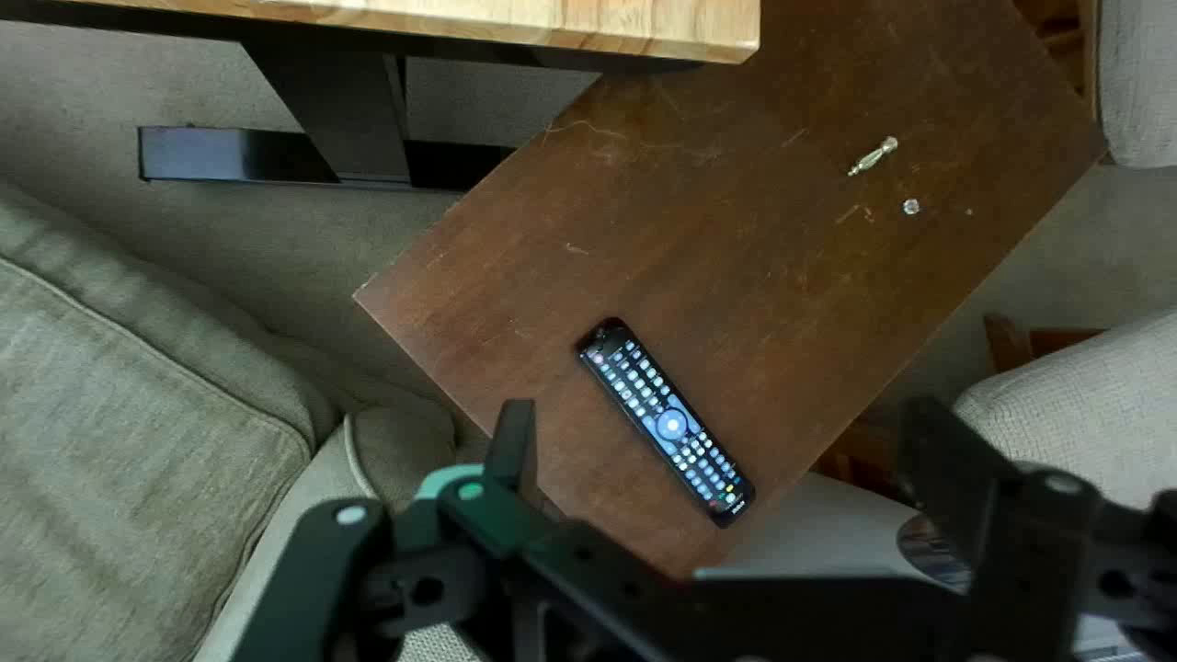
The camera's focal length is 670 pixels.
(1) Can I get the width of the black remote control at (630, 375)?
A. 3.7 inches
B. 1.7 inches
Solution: B
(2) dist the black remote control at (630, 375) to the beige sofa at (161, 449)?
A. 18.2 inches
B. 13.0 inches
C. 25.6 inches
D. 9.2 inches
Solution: A
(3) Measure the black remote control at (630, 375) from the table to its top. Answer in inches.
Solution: 0.9 inches
